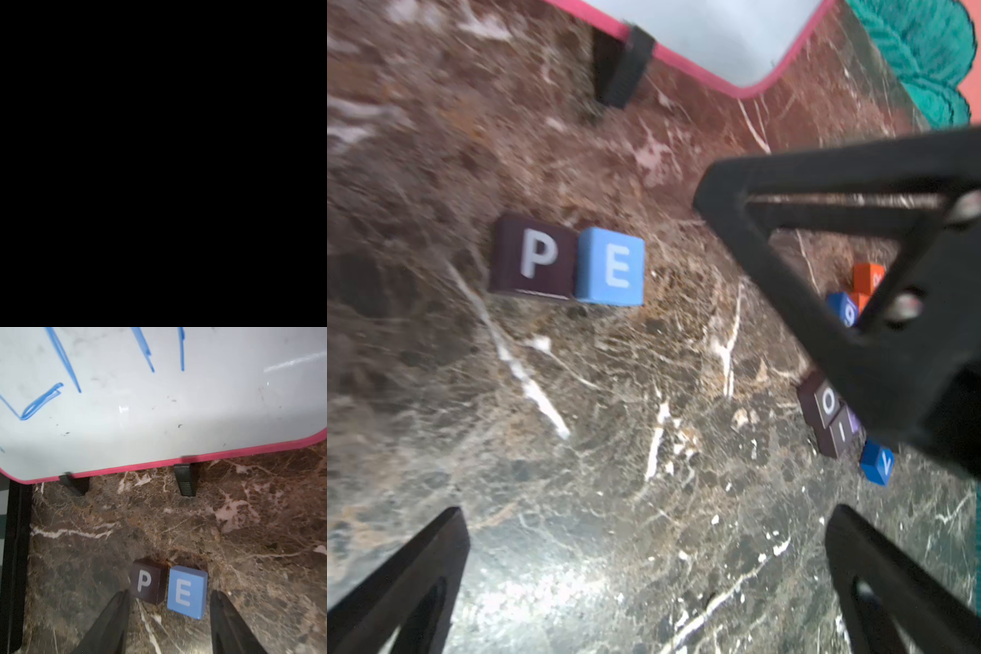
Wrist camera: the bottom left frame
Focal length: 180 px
Looking through the gripper camera, what's the vertical distance between the gripper's aim line and the whiteboard at pixel (164, 412) (centimetres)?

That's 7.9 centimeters up, gripper frame.

Along the approach axis only, how far from the fingertips to the whiteboard at pixel (164, 412) (centimetres)?

7.2 centimeters.

Measure the sideways offset of the whiteboard at pixel (164, 412) from the jaws. Report lengths in centimetres.

0.3 centimeters left, more or less.

